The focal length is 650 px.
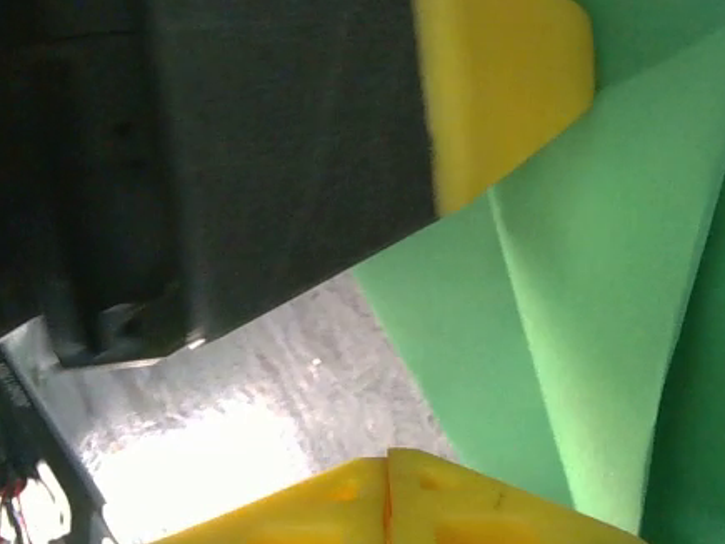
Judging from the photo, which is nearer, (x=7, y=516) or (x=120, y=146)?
(x=120, y=146)

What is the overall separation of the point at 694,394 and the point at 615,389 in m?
0.013

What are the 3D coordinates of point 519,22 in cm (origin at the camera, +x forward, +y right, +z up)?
(8.3, 2.0, 3.3)

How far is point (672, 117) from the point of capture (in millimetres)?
93

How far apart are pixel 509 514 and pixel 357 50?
0.055 m

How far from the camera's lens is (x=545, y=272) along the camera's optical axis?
0.114 metres

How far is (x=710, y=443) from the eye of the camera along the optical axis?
0.098 metres

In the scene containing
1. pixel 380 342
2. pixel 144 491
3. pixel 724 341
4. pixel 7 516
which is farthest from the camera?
pixel 7 516

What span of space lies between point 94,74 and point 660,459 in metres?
0.100

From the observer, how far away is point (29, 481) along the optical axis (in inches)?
13.99

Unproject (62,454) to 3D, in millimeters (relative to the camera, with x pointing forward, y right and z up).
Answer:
(333, -150, -91)

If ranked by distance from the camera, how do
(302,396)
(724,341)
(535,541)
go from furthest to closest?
1. (302,396)
2. (724,341)
3. (535,541)

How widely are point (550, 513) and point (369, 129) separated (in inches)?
1.90

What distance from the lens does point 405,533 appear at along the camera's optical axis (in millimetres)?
70

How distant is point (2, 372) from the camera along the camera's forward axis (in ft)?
1.240

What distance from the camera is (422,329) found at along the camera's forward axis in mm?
138

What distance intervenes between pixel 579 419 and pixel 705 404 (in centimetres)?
2.2

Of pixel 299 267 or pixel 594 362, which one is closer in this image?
pixel 299 267

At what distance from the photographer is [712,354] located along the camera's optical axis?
0.095 meters

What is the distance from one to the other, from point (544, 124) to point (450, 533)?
0.054m

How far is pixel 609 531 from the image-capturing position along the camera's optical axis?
6.8 cm

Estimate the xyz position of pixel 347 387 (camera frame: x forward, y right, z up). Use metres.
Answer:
(0.160, -0.004, -0.028)

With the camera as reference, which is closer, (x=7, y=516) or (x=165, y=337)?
(x=165, y=337)
